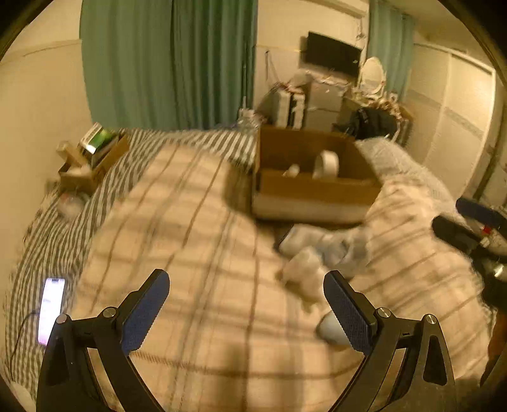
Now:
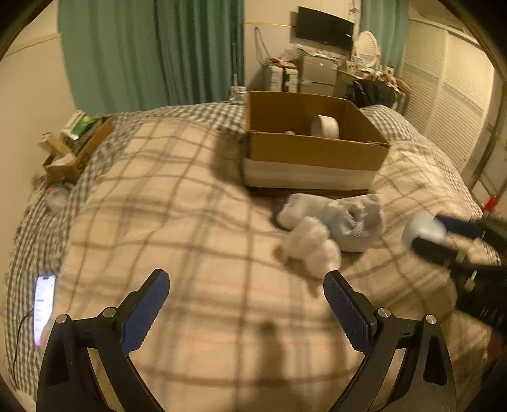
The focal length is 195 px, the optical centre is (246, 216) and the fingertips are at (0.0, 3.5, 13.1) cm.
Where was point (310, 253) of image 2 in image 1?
[306, 278]
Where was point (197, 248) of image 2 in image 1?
[214, 269]
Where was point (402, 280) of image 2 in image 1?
[385, 302]
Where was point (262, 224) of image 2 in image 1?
[267, 251]
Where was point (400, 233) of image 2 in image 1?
[386, 262]
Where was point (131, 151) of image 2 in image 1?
[152, 175]
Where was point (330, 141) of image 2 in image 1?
[328, 182]
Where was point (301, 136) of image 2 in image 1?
[303, 175]
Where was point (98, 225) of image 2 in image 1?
[121, 240]
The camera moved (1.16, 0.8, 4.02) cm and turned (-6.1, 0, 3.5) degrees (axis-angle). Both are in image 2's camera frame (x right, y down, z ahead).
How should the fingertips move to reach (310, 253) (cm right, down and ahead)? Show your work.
In image 1: (306, 278)
Lens distortion: small
Without the rotation = (306, 278) rotated by (6.1, 0, -3.5) degrees = (307, 252)
Shift in x = 307 − 310 = -3 px, too small to triangulate
Depth ≈ 17.4 cm
Right of the camera ≈ 6.1 cm
Down from the camera ≈ 3.5 cm
Offset = (right, down, depth) − fingertips = (6.1, 3.5, 17.4) − (0.0, 3.5, 13.1) = (6.1, 0.0, 4.3) cm
Between the fingers? no
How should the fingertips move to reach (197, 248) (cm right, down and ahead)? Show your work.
In image 1: (214, 269)
Lens distortion: small
Without the rotation = (214, 269) rotated by (6.1, 0, -3.5) degrees = (217, 249)
Shift in x = 217 − 197 = 20 px
Pixels from centre = 217 − 246 = -29 px
Depth = (focal length × move right − pixels from centre × move ahead) / shift = (195 × 1.16 − (-29) × 4.02) / 20 = (226.2 − (-116.58)) / 20 = 342.78 / 20 = 17.1 cm
Right of the camera = (x − centre x) × depth / focal length = (197 − 246) × 17.1 / 195 = -4.3 cm
Down from the camera = (y − centre y) × depth / focal length = (248 − 216) × 17.1 / 195 = 2.8 cm
Offset = (right, down, depth) − fingertips = (-4.3, 2.8, 17.1) − (0.0, 3.5, 13.1) = (-4.3, -0.7, 4.0) cm
Between the fingers? no
